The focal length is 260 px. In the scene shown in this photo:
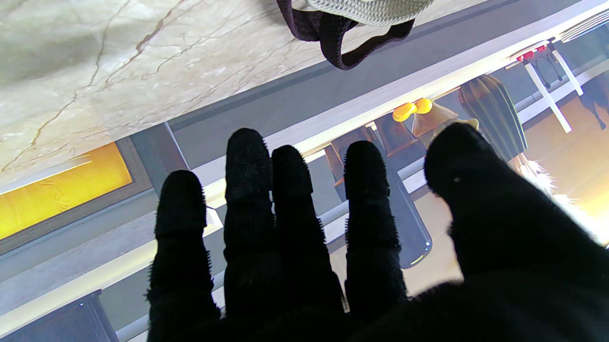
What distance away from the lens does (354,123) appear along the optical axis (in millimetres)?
471

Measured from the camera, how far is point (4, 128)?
0.216 metres

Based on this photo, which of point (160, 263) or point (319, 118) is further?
point (319, 118)

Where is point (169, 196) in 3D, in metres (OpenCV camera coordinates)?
(-0.055, 0.011, 0.105)

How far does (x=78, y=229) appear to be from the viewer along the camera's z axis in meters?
0.346

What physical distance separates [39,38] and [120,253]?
0.295m

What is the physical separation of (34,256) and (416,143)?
60.9 centimetres

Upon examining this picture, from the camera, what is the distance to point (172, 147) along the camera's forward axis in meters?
0.398

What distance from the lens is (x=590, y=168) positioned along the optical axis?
0.602 m

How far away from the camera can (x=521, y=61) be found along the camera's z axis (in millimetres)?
613

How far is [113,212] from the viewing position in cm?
36.0

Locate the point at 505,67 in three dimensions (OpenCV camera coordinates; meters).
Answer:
(0.466, -0.241, 0.596)

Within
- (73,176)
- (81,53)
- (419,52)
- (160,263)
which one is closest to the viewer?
(160,263)

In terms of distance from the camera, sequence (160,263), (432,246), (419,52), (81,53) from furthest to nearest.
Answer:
(419,52) > (432,246) > (81,53) > (160,263)

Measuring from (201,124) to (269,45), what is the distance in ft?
0.588

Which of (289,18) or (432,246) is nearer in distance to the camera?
(289,18)

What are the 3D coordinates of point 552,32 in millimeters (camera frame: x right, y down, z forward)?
(628, -352, 644)

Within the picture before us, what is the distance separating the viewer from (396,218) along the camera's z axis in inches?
17.97

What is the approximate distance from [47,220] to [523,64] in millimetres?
960

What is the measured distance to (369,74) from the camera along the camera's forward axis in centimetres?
49.6

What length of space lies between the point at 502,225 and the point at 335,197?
37.9 cm

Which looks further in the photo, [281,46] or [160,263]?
[281,46]

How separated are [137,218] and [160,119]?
146 millimetres
